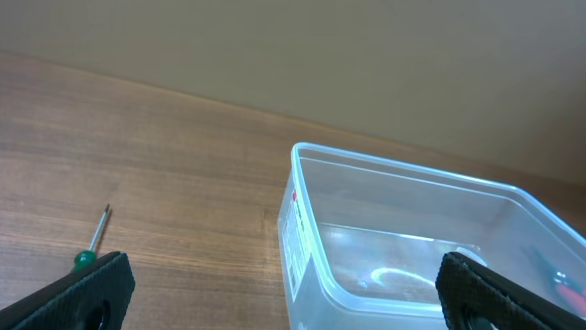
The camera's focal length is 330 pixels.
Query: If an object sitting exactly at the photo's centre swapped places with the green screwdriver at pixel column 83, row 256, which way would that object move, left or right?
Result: Left
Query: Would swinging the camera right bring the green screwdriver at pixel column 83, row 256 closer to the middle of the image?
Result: No
